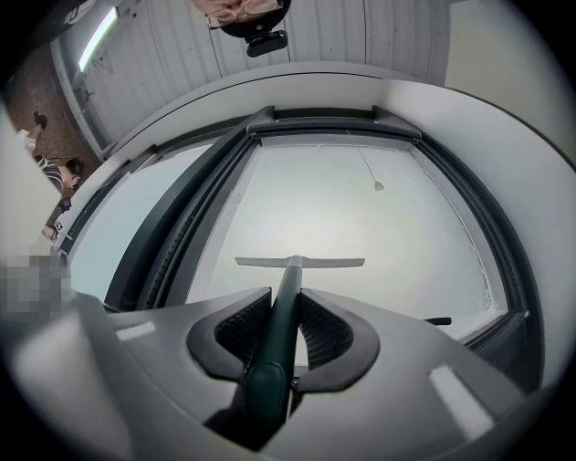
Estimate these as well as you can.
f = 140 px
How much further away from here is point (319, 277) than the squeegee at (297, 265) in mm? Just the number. 90
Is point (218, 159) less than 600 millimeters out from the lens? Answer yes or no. yes
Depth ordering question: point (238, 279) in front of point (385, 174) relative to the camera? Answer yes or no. yes
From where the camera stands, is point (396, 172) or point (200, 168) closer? point (200, 168)
